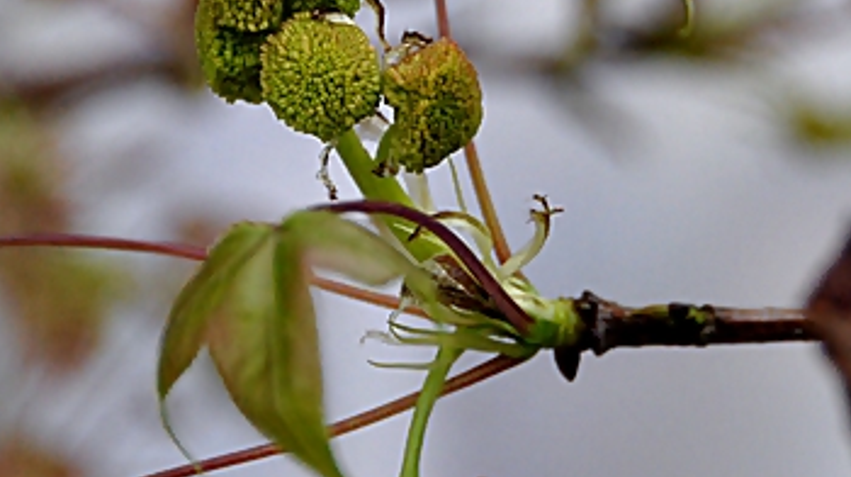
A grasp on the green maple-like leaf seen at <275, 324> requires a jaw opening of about 0.6 inches.
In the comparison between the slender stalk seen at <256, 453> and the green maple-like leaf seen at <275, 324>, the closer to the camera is the green maple-like leaf.
